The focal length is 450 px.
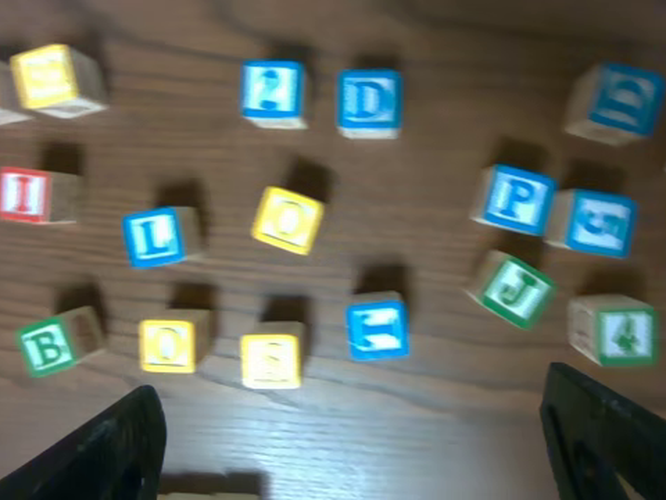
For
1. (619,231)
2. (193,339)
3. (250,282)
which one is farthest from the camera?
(250,282)

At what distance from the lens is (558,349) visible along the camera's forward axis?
0.863ft

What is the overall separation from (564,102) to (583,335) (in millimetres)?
132

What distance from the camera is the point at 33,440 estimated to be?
300mm

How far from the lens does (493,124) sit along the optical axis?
257 millimetres

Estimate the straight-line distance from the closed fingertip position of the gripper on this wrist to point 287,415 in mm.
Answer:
202

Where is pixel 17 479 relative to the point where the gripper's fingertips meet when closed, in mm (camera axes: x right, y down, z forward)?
(-45, -2, -32)

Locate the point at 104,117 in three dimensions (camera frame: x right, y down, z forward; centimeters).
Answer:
(-14.1, -8.2, 27.8)

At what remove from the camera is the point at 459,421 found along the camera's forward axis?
0.893 ft

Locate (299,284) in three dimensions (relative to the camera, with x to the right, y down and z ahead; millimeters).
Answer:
(-21, 21, 275)

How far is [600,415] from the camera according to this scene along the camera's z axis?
0.244ft

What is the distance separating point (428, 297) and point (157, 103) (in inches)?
7.95

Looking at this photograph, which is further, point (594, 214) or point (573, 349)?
point (573, 349)

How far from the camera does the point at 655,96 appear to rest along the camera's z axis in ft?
0.72

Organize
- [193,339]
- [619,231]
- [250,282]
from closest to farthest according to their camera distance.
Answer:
[619,231] → [193,339] → [250,282]

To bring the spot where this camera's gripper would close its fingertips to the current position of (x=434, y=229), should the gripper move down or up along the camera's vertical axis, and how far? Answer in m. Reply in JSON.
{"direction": "up", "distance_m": 0.046}

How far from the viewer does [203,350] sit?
10.55 inches

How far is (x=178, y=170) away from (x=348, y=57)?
0.12 m

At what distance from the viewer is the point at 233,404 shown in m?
0.28

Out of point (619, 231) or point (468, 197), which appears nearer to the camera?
point (619, 231)

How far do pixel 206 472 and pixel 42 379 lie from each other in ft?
0.41

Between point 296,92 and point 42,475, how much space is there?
20.9 cm

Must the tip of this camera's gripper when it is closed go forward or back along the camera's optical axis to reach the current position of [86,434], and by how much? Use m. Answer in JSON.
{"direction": "back", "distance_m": 0.021}

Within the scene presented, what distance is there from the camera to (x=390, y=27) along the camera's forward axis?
25.8cm

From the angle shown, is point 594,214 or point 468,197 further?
point 468,197

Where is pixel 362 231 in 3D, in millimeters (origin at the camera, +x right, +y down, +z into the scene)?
(18, -11, 269)

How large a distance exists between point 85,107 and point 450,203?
0.735ft
